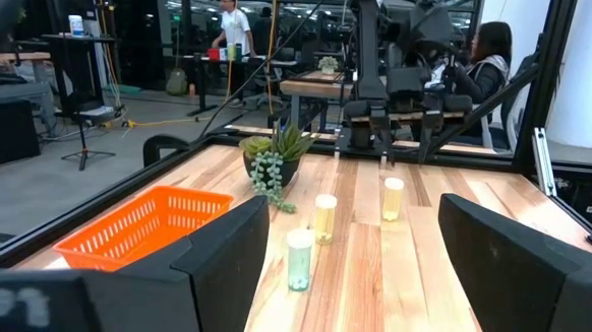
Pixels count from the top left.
Q: To bring the white cap at (394, 184) to the orange basket at (170, 210), is the motion to the right or to the left in the image?
A: Left
Q: Avoiding the orange basket at (170, 210): gripper up or down in frame?
A: Up
Q: Suppose the gripper extends 600 millimeters forward. Do the fingertips end up short of the point level with the orange basket at (170, 210)? (Y/N)
A: N
